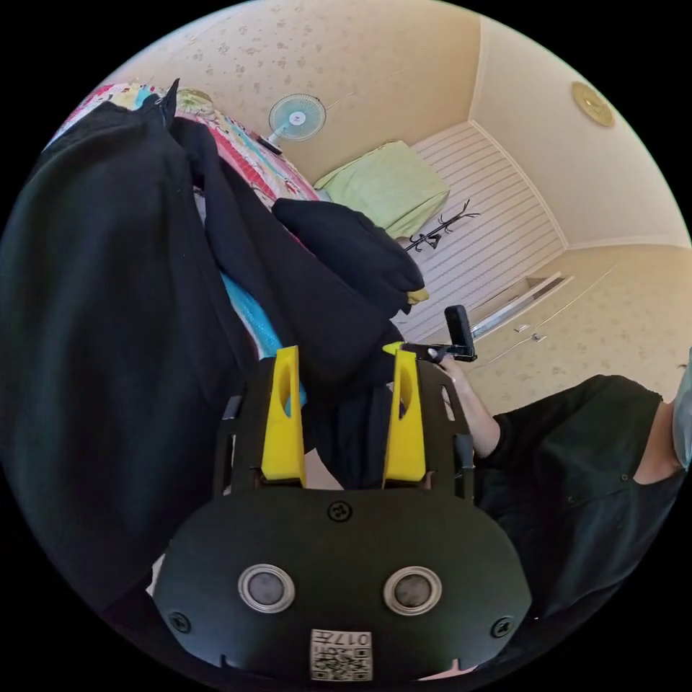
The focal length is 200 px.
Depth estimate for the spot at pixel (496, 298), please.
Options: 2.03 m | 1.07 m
2.03 m
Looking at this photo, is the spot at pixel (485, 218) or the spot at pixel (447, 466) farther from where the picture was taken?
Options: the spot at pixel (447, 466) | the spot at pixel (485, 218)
the spot at pixel (485, 218)
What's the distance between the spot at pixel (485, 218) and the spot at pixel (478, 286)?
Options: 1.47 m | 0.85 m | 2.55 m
0.85 m
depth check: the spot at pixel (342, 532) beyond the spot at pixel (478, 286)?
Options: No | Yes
No
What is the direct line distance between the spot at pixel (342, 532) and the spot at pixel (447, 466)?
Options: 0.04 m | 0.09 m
0.04 m
